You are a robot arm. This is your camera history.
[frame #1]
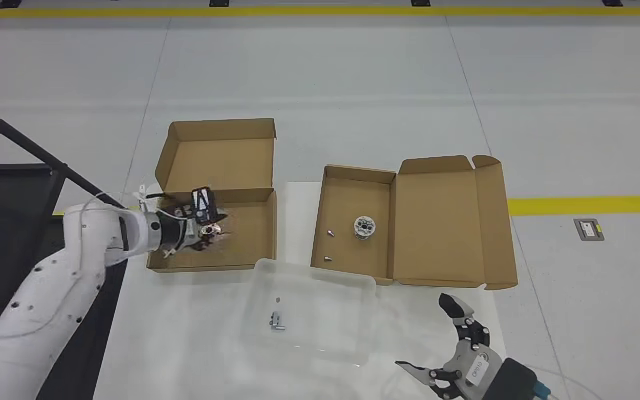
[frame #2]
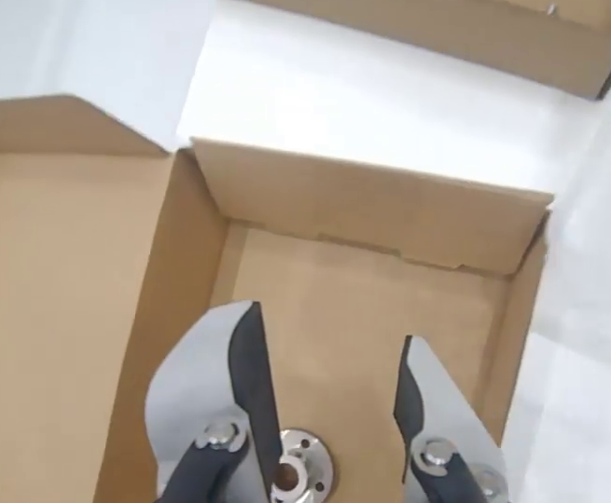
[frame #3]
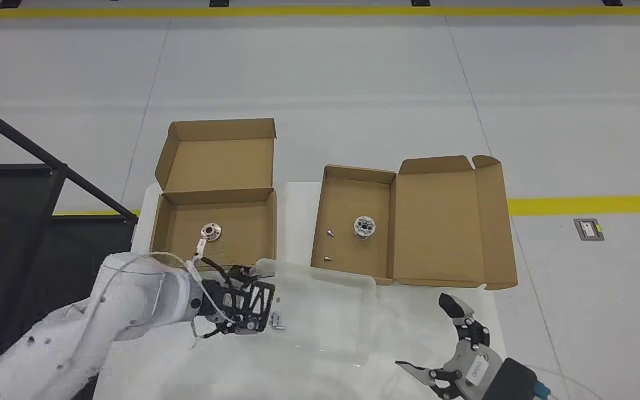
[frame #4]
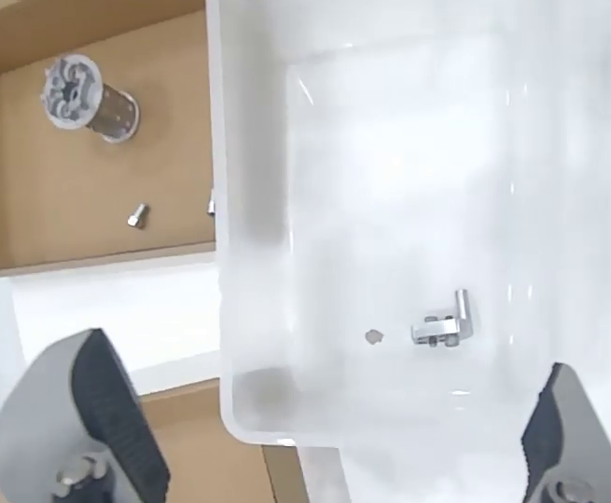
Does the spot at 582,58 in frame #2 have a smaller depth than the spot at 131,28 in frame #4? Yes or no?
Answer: yes
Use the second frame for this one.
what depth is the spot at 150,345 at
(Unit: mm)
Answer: 276 millimeters
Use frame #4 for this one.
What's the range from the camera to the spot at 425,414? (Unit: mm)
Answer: 312 millimeters
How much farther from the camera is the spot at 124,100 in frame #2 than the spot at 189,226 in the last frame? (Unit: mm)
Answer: 650 millimeters
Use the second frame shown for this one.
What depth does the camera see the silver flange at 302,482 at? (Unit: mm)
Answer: 266 millimeters
